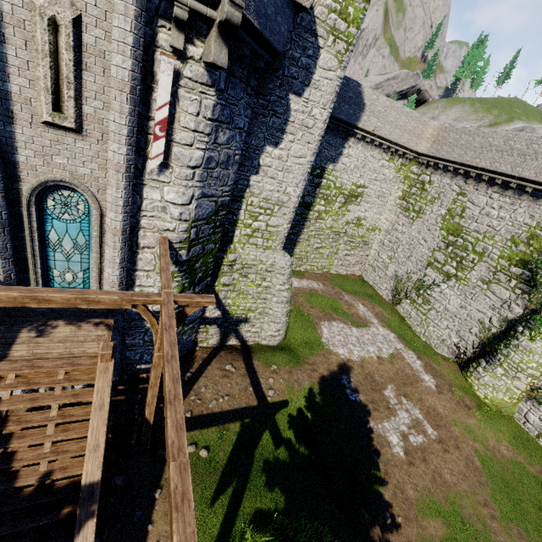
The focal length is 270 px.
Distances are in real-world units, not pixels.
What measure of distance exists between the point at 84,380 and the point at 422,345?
73.9 feet

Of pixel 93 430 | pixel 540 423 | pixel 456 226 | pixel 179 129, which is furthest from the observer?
pixel 456 226

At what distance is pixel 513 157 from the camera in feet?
61.1

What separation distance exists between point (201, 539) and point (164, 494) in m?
1.70

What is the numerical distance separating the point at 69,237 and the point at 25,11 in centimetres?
544

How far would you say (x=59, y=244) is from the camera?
340 inches

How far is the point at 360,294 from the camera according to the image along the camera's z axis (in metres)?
25.9

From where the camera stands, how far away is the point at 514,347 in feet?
56.9

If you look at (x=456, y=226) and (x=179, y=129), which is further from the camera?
(x=456, y=226)

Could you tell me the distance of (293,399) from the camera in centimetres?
1414

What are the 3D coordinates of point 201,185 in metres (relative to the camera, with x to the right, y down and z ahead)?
(-2.41, -2.93, 9.34)

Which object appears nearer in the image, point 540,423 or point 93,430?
point 93,430

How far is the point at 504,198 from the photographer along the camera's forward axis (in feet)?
63.4

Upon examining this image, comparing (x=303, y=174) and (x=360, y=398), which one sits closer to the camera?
(x=303, y=174)

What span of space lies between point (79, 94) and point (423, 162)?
1046 inches

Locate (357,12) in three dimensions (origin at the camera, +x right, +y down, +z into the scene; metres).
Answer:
(3.48, -10.37, 10.87)

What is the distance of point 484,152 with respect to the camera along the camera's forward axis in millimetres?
20219

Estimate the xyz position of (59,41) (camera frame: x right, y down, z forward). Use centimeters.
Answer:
(-481, -521, 617)

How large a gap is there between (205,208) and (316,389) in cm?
1138

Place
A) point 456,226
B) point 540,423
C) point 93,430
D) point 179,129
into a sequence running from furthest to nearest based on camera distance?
point 456,226 > point 540,423 > point 179,129 > point 93,430

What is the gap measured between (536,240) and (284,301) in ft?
55.3

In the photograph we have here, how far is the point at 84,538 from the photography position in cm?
577

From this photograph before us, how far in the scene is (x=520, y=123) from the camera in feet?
164
